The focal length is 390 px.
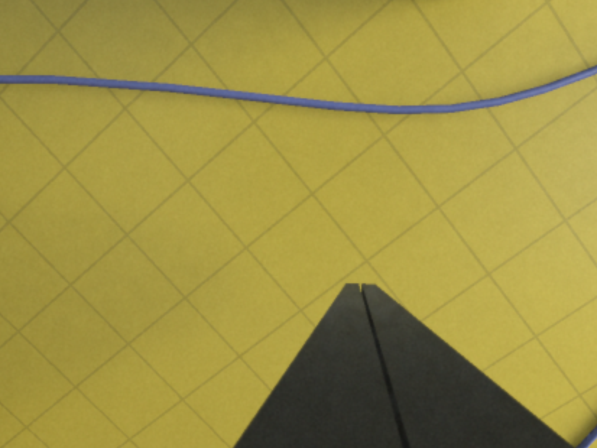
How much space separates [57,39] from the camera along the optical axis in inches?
6.21

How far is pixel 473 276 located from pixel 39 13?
201 millimetres

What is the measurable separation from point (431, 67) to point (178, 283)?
137 millimetres

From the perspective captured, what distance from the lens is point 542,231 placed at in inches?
6.07

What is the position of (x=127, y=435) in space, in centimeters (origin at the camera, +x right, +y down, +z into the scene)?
(-8.4, 10.4, 18.8)

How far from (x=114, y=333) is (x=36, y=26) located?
0.422 ft

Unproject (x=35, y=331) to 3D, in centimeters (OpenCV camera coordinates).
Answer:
(-12.1, 5.0, 18.2)

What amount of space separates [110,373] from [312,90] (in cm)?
15.8

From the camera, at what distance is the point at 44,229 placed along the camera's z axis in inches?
6.79

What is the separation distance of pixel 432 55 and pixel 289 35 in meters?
0.05

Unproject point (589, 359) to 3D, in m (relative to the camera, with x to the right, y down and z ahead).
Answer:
(0.129, 0.060, 0.162)

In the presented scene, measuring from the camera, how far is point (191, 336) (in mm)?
176

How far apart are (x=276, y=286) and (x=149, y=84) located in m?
0.10

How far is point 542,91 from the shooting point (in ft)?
0.47

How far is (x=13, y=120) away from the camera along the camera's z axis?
16.5 centimetres

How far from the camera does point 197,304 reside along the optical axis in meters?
0.17

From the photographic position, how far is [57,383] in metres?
0.19

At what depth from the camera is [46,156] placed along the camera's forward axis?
0.546 ft
